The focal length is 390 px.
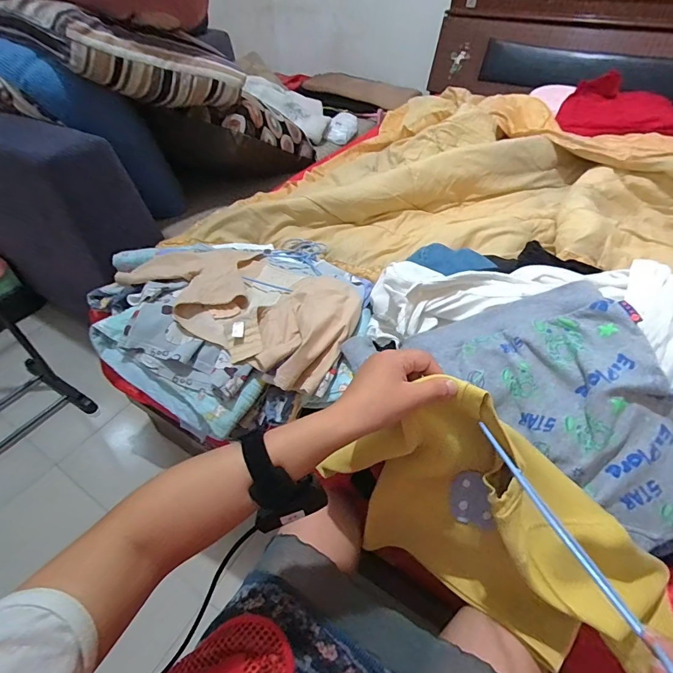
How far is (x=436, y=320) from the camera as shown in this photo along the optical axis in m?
0.578

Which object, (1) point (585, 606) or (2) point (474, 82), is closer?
(1) point (585, 606)

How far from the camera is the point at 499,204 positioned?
1.174m

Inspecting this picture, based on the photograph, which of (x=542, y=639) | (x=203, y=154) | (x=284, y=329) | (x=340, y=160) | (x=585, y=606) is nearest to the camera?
(x=585, y=606)

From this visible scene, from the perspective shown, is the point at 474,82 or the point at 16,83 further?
the point at 474,82

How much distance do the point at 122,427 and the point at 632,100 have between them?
2.246 m

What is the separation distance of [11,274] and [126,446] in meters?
0.853

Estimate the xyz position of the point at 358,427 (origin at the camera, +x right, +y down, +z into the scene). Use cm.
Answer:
(2.0, 8.3, 35.9)

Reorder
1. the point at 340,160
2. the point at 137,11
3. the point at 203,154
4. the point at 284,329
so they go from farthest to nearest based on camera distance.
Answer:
the point at 340,160
the point at 203,154
the point at 137,11
the point at 284,329

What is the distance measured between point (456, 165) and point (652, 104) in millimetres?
1035

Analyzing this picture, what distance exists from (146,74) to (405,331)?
1000mm

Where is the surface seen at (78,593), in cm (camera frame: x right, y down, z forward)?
(-17.9, 17.8, 27.3)

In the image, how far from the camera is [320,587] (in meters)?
0.510

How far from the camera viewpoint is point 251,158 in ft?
4.289

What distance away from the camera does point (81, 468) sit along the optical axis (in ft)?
3.740

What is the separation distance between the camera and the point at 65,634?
0.785 feet

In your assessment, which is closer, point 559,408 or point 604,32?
point 559,408

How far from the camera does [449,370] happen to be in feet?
1.745

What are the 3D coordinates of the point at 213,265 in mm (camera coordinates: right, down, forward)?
(-242, -140, 775)

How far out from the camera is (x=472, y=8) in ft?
6.565

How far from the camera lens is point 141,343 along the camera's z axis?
26.14 inches

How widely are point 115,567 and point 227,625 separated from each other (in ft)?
0.872

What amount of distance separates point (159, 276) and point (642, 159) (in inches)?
49.60
